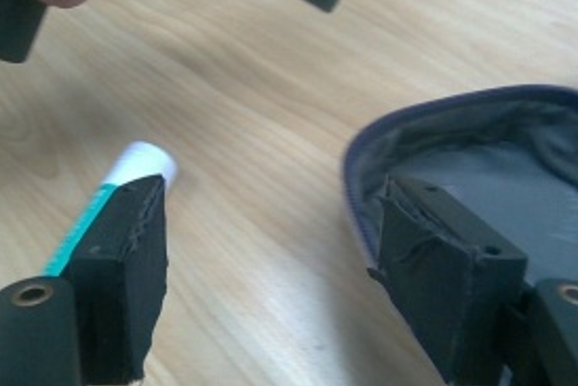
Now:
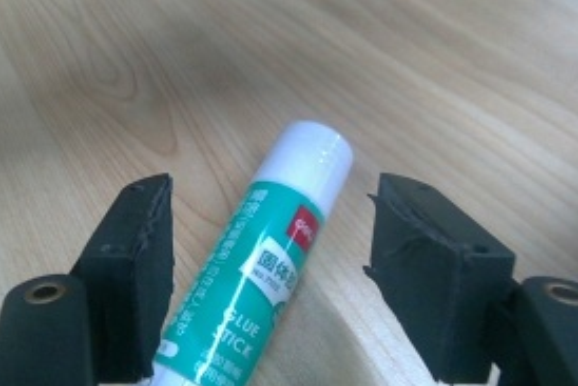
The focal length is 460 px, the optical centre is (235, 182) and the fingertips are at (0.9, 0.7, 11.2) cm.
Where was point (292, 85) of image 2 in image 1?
[148, 120]
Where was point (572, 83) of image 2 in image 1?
[347, 103]
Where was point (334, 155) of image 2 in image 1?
[160, 164]
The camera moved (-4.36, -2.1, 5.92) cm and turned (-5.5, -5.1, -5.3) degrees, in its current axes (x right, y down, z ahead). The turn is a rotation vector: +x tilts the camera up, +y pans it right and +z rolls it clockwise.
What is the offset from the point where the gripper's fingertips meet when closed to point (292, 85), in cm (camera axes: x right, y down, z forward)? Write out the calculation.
In image 1: (148, 120)
Lens distortion: small
With the camera's turn undone = (148, 120) rotated by (5.5, 5.1, 5.3) degrees = (197, 69)
Shift in x = 197 − 292 = -95 px
Pixels from centre = 197 − 235 = -38 px
Depth = (focal length × move right − pixels from centre × move ahead) / shift = (460 × (-4.36) − (-38) × 5.92) / (-95) = (-2005.6 − (-224.96)) / (-95) = -1780.64 / (-95) = 18.7 cm
Right of the camera = (x − centre x) × depth / focal length = (292 − 235) × 18.7 / 460 = 2.3 cm
Down from the camera = (y − centre y) × depth / focal length = (85 − 182) × 18.7 / 460 = -3.9 cm
Offset = (right, down, depth) − fingertips = (2.3, -3.9, 18.7) − (0.9, 0.7, 11.2) = (1.4, -4.6, 7.5) cm
Is that point where the fingertips would close? no
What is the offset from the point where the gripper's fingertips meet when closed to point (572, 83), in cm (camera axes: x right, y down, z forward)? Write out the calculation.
In image 1: (347, 103)
Lens distortion: small
With the camera's turn undone = (347, 103) rotated by (5.5, 5.1, 5.3) degrees = (404, 67)
Shift in x = 404 − 572 = -168 px
Pixels from centre = 404 − 235 = 169 px
Depth = (focal length × move right − pixels from centre × move ahead) / shift = (460 × (-4.36) − 169 × 5.92) / (-168) = (-2005.6 − 1000.48) / (-168) = -3006.08 / (-168) = 17.9 cm
Right of the camera ≈ 13.3 cm
Down from the camera ≈ -3.9 cm
Offset = (right, down, depth) − fingertips = (13.3, -3.9, 17.9) − (0.9, 0.7, 11.2) = (12.4, -4.6, 6.7) cm
Is that point where the fingertips would close? no
